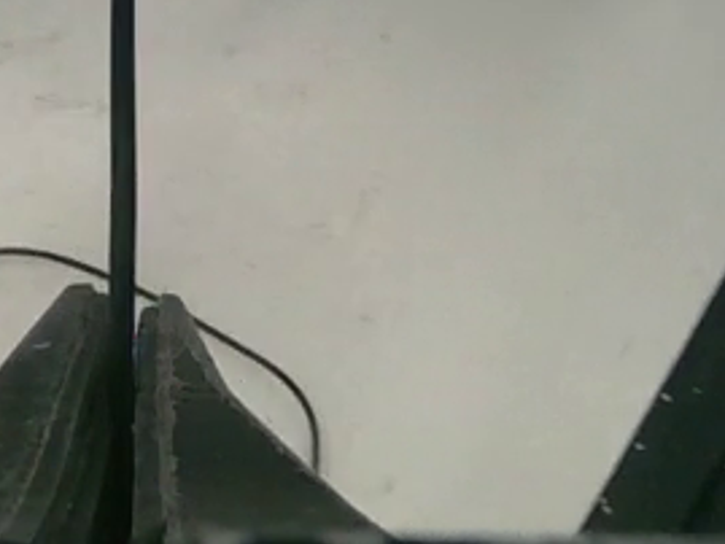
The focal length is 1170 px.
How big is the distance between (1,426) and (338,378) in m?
0.314

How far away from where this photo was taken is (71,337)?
0.392ft

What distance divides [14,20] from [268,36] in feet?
0.333

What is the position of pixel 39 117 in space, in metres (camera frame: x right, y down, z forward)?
(-0.124, -0.059, 0.430)

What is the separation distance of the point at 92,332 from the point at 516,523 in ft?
0.961

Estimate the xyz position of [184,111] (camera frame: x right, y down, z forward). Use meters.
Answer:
(-0.068, -0.061, 0.438)

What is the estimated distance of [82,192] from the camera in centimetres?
42.1

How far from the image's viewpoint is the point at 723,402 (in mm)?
423

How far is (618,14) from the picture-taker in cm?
47.7

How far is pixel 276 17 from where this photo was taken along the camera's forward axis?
0.459 m

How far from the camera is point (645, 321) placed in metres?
0.428

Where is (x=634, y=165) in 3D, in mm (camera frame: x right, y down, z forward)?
(98, -40, 451)

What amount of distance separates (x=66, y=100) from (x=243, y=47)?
0.239 ft

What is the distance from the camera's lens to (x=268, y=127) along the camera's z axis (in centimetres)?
44.0

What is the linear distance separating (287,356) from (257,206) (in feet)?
0.191

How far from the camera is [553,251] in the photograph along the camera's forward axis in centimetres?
43.5

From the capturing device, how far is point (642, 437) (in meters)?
0.414
